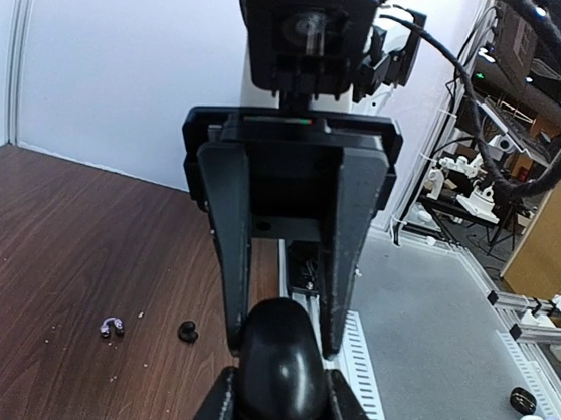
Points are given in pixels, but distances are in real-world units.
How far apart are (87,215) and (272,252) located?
0.339 m

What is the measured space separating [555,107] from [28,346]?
5173 mm

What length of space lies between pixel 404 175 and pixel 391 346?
0.428 m

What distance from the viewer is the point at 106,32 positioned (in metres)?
0.602

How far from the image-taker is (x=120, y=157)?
725 millimetres

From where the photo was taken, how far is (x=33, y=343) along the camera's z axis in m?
0.288

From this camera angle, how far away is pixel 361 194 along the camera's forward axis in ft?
0.412

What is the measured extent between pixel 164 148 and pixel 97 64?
0.832 ft

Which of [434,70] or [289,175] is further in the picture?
[434,70]

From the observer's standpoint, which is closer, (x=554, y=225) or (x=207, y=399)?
(x=207, y=399)

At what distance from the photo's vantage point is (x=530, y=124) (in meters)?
3.612

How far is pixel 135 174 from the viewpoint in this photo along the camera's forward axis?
74.6cm

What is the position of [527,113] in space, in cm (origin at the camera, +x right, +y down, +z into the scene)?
(335.3, -131.3, 362.5)

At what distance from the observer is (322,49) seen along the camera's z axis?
3.79 inches

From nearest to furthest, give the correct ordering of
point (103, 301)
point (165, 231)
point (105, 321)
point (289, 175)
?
1. point (289, 175)
2. point (105, 321)
3. point (103, 301)
4. point (165, 231)

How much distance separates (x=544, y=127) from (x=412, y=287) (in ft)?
14.636

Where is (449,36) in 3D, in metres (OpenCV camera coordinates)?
(0.365, -0.372, 0.600)

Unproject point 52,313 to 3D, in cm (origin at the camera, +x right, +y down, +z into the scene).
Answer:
(-27.5, 12.6, 33.2)

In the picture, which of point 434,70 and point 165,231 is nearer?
point 165,231

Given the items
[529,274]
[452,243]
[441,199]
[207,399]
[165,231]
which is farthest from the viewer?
[529,274]

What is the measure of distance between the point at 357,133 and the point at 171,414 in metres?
0.314

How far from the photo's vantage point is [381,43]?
0.249m

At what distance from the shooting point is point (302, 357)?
0.080 m
